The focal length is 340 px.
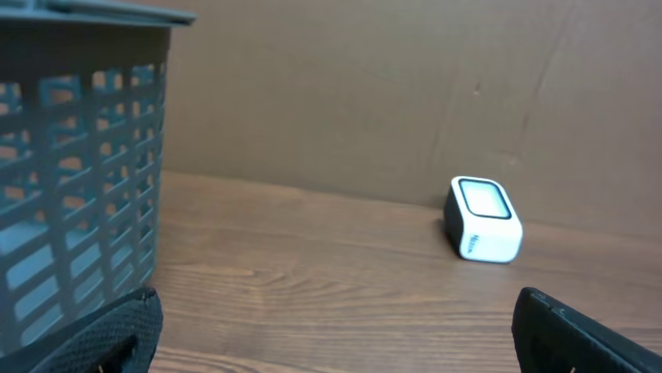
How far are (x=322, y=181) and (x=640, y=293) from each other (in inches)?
20.77

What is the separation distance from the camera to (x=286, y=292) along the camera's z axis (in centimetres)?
39.6

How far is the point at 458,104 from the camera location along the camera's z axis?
0.584m

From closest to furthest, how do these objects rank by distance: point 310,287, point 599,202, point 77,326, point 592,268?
point 77,326
point 310,287
point 592,268
point 599,202

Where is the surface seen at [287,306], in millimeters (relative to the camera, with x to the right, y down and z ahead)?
(-52, 133, 377)

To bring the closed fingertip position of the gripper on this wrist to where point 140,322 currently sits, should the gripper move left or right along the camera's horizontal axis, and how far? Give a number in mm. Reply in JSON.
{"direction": "left", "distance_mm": 48}

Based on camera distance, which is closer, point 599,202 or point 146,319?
point 146,319

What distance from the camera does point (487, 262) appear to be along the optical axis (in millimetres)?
507

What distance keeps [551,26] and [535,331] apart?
23.99 inches

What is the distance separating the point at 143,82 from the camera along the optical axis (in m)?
0.247

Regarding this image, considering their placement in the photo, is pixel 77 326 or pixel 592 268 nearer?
pixel 77 326

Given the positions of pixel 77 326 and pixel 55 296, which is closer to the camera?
pixel 77 326

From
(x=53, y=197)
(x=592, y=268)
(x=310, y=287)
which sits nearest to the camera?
(x=53, y=197)

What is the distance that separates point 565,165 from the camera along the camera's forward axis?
0.608m

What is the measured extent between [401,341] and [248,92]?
47.8 centimetres

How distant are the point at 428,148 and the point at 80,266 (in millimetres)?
540

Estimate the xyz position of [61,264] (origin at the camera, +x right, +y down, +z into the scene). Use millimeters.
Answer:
(-168, 48, 205)

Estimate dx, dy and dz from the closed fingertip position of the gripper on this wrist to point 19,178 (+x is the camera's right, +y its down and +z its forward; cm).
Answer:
(-15.9, -3.8, 7.5)

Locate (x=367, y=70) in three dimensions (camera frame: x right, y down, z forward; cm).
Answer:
(6.0, -20.0, 57.6)

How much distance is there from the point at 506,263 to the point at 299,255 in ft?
1.034

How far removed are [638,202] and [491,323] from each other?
1.540ft

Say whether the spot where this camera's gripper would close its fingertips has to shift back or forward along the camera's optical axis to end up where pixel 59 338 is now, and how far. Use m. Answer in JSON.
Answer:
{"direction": "back", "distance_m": 0.030}

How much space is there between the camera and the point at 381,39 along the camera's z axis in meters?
0.555

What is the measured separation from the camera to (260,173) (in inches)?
26.27

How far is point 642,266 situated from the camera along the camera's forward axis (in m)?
0.553

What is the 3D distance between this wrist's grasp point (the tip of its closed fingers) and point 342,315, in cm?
30.0

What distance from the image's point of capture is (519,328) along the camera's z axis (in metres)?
0.085
